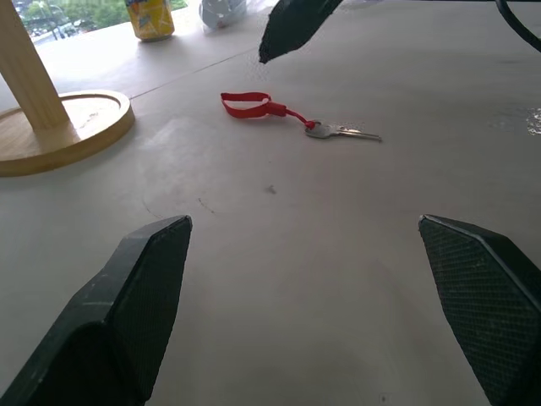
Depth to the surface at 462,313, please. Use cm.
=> That's 7.8 centimetres.
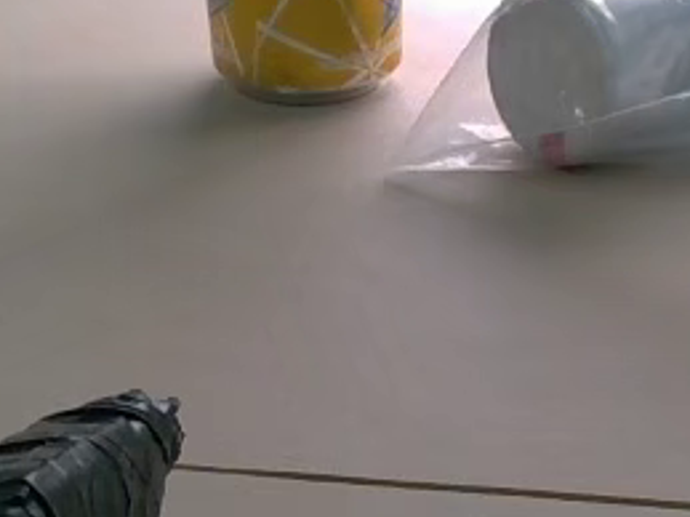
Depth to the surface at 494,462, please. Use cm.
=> That's 19.7 centimetres.
